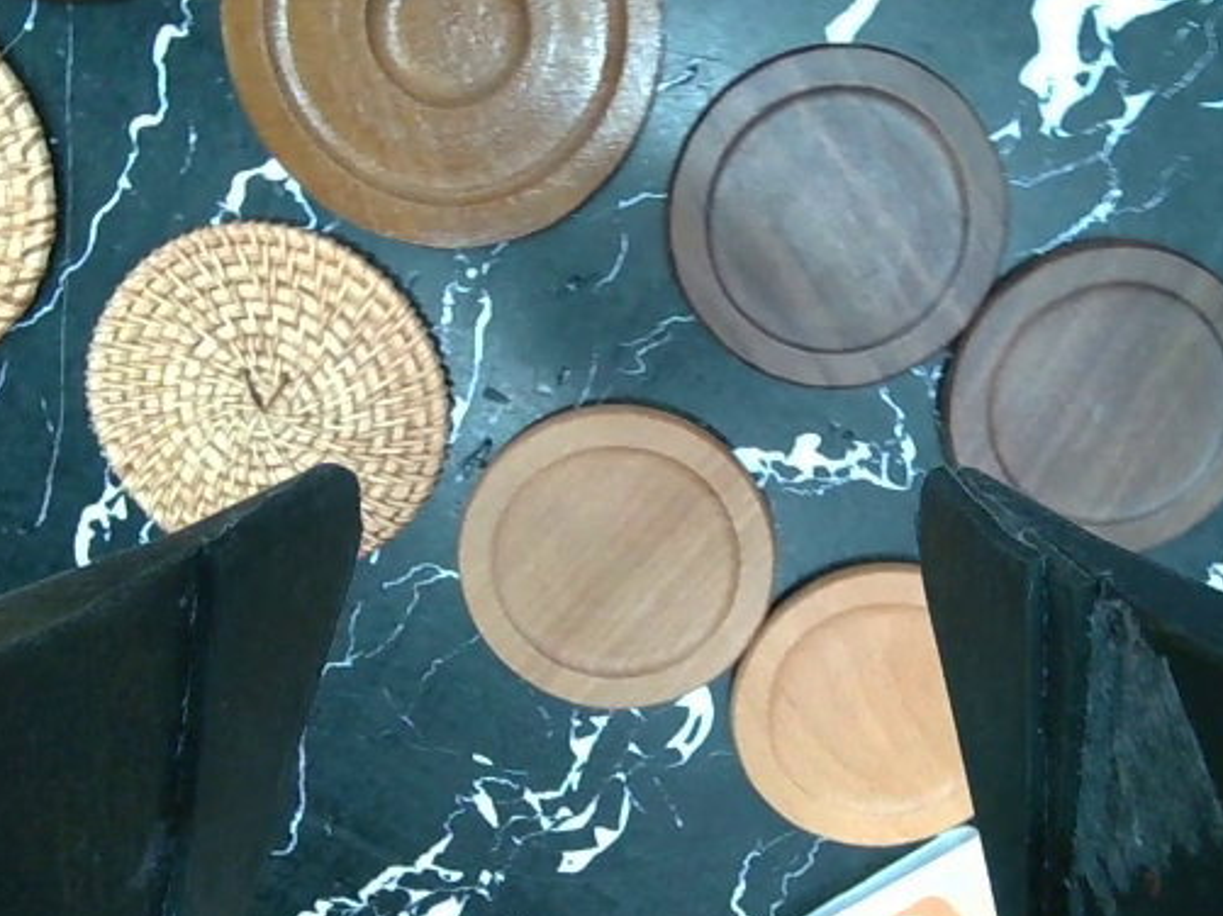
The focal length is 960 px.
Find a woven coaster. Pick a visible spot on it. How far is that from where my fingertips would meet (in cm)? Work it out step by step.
Where the fingertips would meet: at (636, 482), depth ≈ 14.9 cm
Woven coaster: at (257, 359), depth ≈ 25.7 cm
Forward = object depth − fingertip depth = 25.7 − 14.9 = 10.8 cm
Right of the fingertips ≈ -10.8 cm
Down from the fingertips ≈ -2.1 cm
Distance = √(forward² + right² + down²) = √(10.8² + (-10.8)² + (-2.1)²) = 15.4 cm
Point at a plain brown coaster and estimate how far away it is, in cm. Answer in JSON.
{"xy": [1107, 388], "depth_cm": 26.1}
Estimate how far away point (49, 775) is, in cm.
7.4
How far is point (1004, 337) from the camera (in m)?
0.257
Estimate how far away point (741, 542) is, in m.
0.267
